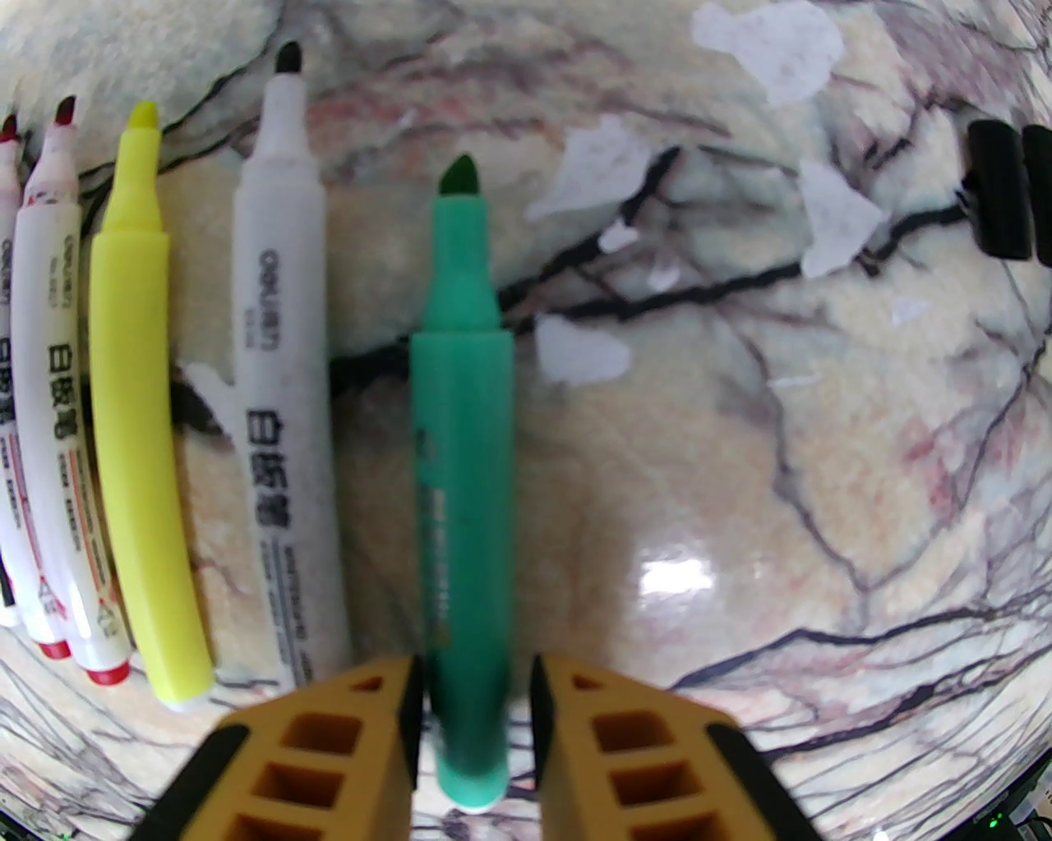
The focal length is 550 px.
Prompt: Can you tell whether the green marker at pixel (x=462, y=357) is broader than 30 millimetres? Reply YES or NO.
Response: NO

Prompt: Could you work out the distance between the yellow highlighter at pixel (x=129, y=250) and the white marker at pixel (x=279, y=203)?
Response: I'd say 30 millimetres.

